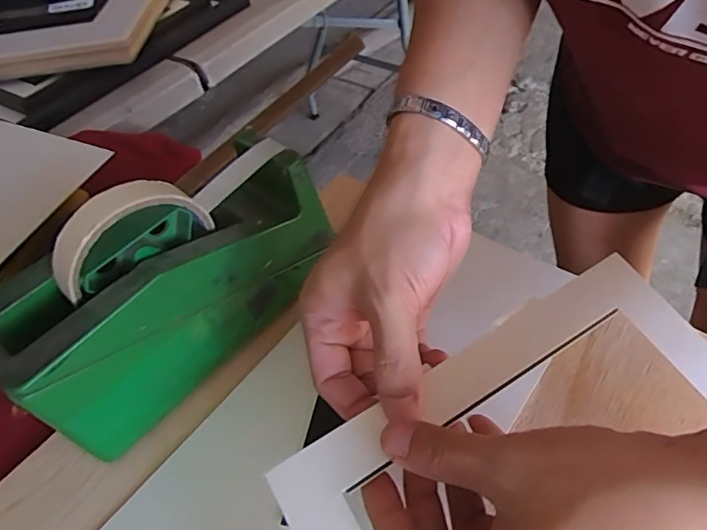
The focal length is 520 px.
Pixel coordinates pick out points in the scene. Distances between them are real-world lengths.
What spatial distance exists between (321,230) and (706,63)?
0.787 feet

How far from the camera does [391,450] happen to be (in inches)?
8.97

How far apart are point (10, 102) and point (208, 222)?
564 mm

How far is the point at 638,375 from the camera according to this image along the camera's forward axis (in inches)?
11.72

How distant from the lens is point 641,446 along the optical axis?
0.590 ft

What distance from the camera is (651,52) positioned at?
244mm

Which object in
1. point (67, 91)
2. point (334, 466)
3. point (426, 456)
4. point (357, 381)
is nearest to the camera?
point (426, 456)

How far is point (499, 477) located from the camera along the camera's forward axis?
0.187m

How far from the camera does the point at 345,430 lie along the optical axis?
0.248m

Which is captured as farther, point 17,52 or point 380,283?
point 17,52

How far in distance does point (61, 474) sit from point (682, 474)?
32.5 cm

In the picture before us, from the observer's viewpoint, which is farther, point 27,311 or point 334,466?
point 27,311

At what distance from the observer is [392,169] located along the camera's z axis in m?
0.254

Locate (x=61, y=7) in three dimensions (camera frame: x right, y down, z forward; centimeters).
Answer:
(-37.0, -32.9, 69.6)

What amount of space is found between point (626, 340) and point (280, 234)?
227 millimetres

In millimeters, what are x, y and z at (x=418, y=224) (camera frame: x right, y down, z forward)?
(30, -19, 242)

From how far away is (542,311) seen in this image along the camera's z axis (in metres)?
0.275

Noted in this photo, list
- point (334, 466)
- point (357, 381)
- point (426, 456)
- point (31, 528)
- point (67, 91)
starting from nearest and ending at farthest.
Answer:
point (426, 456), point (334, 466), point (357, 381), point (31, 528), point (67, 91)

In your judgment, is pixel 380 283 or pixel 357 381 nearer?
pixel 380 283

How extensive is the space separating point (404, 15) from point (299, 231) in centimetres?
118.6

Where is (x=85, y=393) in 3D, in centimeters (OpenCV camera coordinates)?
(-13.6, 6.6, 27.7)

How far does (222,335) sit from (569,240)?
415mm

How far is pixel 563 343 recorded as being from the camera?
265 mm
